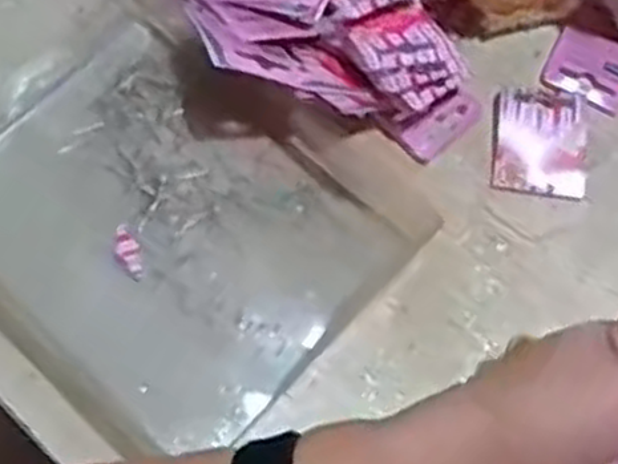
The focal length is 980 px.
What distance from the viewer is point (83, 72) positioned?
1.696ft

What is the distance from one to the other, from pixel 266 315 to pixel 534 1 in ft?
0.729

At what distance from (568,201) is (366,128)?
0.109 meters

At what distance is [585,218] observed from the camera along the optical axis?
505 millimetres

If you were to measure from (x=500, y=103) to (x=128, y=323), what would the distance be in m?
0.226

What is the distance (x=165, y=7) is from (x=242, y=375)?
212 millimetres

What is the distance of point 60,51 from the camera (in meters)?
0.520

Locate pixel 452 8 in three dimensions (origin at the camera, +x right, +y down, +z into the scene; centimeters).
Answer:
(7.8, -12.2, 53.9)

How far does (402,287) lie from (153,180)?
0.450 feet

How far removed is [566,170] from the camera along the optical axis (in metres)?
0.511

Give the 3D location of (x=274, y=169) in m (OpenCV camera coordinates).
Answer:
(-0.018, -0.033, 0.509)

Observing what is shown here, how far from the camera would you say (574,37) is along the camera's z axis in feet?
1.781

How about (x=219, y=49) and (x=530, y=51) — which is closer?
(x=219, y=49)

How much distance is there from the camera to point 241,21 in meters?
0.473

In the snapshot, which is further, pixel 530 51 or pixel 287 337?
pixel 530 51

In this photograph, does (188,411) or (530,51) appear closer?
(188,411)

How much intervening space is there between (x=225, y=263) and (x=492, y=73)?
0.599ft

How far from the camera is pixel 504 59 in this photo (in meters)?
0.541

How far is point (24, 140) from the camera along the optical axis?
1.628 ft

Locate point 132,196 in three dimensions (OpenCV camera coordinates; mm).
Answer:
(-90, -18, 491)

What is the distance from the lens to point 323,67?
50.0 cm
